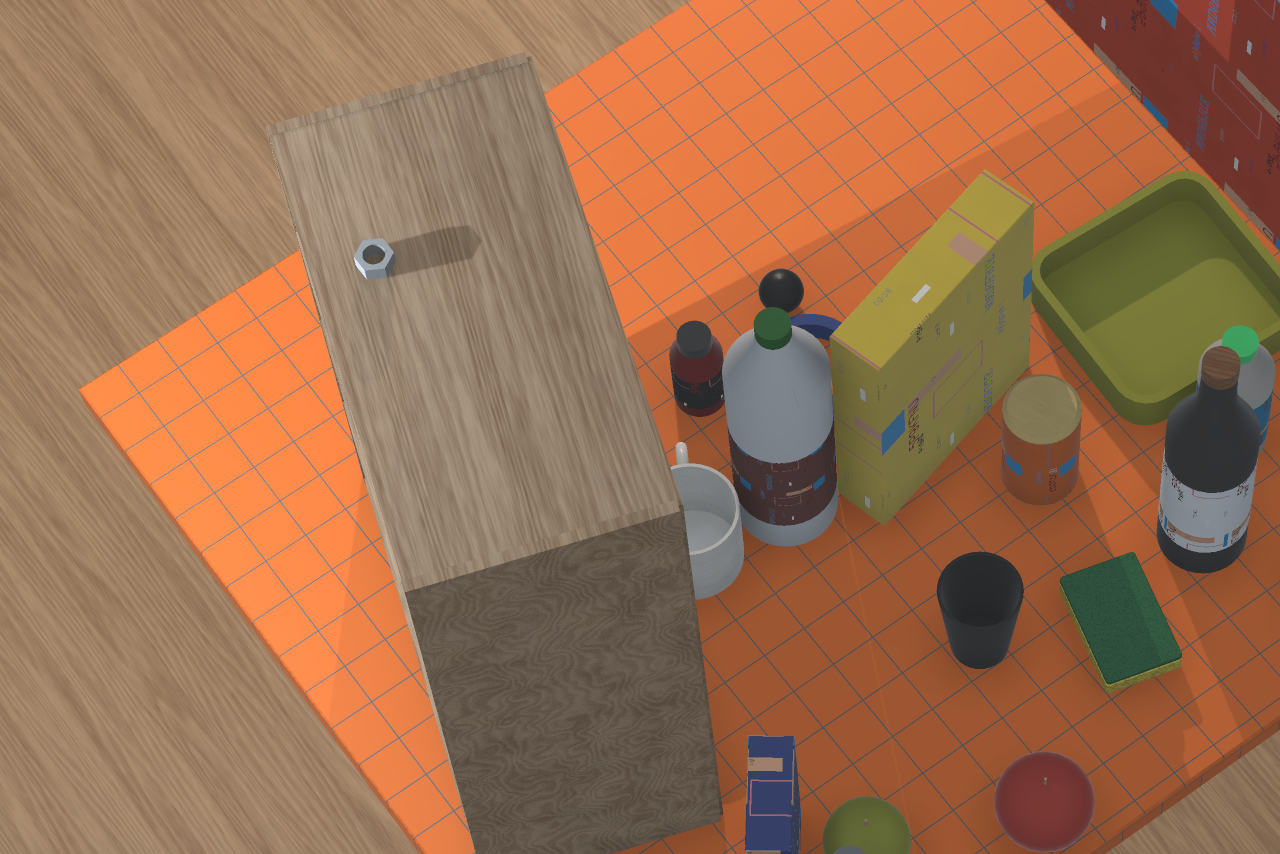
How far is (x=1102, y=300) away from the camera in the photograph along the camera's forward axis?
11.911 ft

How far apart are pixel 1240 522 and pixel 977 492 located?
0.780 ft

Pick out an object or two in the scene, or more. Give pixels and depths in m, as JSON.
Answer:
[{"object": "sponge", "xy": [1120, 622], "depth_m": 3.462}, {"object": "bottle", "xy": [697, 370], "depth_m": 3.540}]

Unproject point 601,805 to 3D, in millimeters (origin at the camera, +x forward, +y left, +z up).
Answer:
(3331, 31, -303)

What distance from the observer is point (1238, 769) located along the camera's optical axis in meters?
4.359

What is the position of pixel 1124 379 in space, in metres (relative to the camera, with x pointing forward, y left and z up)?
(3.593, -0.419, 0.041)

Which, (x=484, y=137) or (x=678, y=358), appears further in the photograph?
(x=678, y=358)

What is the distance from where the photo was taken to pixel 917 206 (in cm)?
369.1

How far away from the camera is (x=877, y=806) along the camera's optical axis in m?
3.360

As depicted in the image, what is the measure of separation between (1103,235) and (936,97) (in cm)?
21.3

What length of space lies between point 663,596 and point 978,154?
820 mm

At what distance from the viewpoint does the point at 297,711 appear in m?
4.464

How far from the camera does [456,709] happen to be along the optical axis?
3.099 meters

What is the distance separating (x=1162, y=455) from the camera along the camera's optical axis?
3559 mm

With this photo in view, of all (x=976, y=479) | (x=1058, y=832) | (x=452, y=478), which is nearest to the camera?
(x=452, y=478)

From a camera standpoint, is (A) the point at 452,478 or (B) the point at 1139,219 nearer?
(A) the point at 452,478

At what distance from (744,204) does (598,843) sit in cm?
63.4

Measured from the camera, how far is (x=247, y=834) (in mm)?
4401
